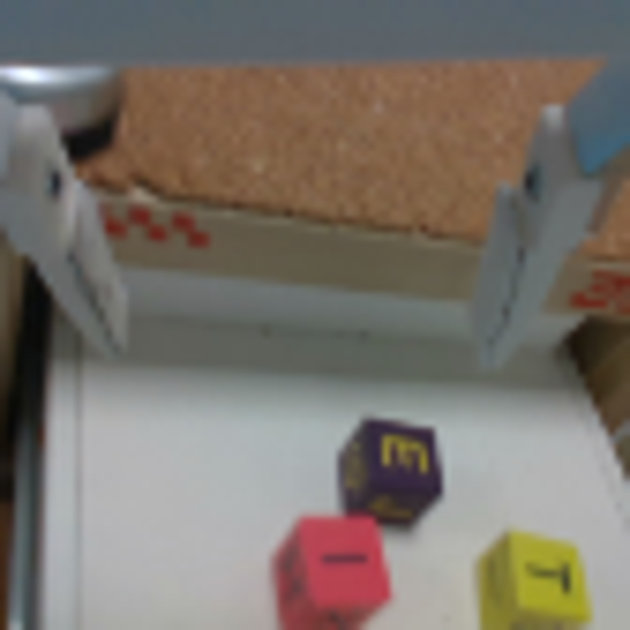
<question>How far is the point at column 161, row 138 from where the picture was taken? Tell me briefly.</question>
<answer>Looks like 12.1 inches.</answer>
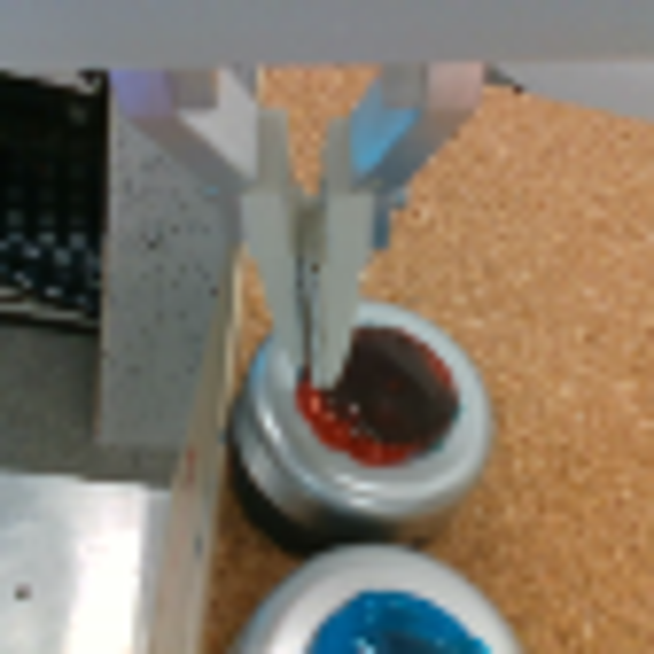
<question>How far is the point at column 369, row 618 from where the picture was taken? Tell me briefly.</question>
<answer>Looks like 6.7 inches.</answer>
